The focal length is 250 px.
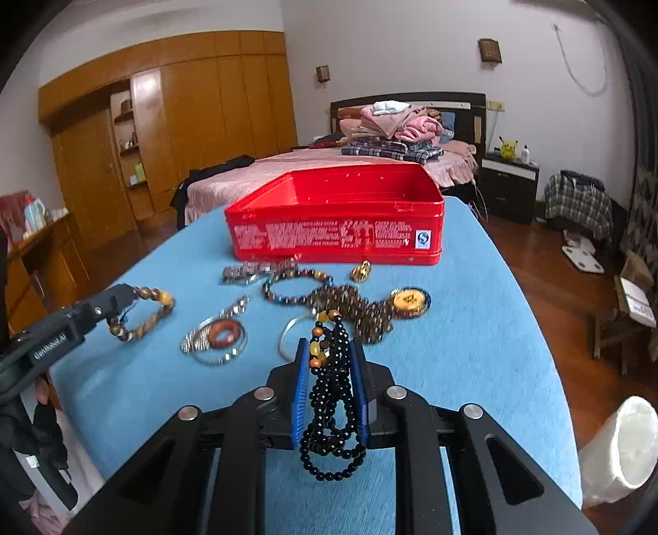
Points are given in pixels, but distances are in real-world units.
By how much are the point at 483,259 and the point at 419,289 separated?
10.8 cm

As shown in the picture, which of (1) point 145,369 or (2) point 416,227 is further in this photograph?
(2) point 416,227

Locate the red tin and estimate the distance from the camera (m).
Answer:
(337,218), 0.241 m

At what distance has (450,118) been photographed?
5.601 ft

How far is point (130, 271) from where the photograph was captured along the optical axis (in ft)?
1.120

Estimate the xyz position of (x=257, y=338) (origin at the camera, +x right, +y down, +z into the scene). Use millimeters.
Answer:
(-57, 46, 190)

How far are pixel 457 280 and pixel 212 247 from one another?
335mm

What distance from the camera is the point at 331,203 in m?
0.235

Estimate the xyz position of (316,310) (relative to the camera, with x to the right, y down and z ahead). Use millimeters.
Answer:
(-11, 24, 203)

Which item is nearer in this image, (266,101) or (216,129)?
(216,129)

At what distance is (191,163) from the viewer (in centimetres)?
259.4

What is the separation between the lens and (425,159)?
1185 mm

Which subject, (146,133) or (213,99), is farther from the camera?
(213,99)

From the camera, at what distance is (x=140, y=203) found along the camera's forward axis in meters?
2.452

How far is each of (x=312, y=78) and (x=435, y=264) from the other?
370.2 cm

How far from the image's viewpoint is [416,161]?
1.240 meters

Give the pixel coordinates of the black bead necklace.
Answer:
(333, 395)

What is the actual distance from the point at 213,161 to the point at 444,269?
3.391m

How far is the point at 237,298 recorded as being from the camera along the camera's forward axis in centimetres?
23.9
